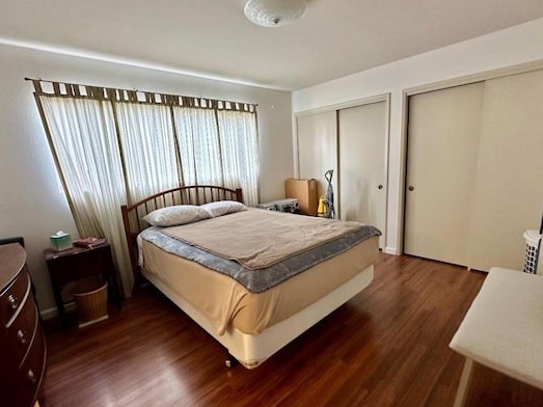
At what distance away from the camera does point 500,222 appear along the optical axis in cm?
269

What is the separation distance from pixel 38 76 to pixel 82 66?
1.23 feet

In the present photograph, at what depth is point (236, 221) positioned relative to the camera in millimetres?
2817

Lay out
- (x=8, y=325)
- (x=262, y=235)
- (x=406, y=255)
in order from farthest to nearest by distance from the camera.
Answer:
(x=406, y=255) > (x=262, y=235) > (x=8, y=325)

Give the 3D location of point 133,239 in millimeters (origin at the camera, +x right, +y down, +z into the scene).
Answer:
(-1520, 401, 2816)

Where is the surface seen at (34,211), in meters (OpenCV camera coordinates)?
(-2.16, 0.08, 2.34)

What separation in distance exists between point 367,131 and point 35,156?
12.3 ft

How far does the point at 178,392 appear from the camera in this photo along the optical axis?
1.55 metres

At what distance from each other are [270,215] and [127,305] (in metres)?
1.76

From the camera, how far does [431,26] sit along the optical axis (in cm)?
234

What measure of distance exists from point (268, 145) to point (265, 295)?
10.2 feet

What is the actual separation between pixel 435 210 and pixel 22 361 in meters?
3.80

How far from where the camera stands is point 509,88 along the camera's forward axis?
2524 millimetres

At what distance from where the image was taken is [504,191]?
264 centimetres

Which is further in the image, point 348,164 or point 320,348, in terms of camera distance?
point 348,164

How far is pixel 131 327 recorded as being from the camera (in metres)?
2.23

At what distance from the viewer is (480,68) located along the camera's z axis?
266cm

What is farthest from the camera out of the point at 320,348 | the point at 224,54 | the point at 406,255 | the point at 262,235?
the point at 406,255

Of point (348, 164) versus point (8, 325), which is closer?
point (8, 325)

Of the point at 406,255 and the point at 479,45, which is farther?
the point at 406,255

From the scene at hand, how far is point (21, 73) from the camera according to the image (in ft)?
7.35

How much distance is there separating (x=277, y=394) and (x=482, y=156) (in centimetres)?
292

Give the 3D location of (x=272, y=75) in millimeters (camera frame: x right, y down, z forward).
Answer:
(6, -1678, 3482)
